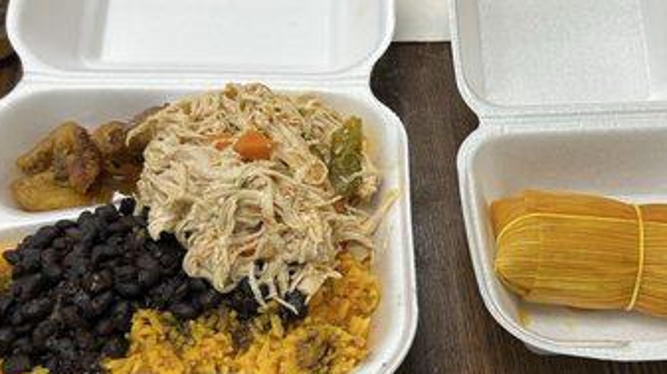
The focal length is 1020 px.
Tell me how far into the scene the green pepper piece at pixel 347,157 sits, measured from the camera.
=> 47.8 centimeters
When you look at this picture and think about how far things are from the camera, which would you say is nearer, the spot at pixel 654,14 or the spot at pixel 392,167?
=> the spot at pixel 392,167
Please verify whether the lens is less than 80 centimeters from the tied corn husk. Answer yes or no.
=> yes
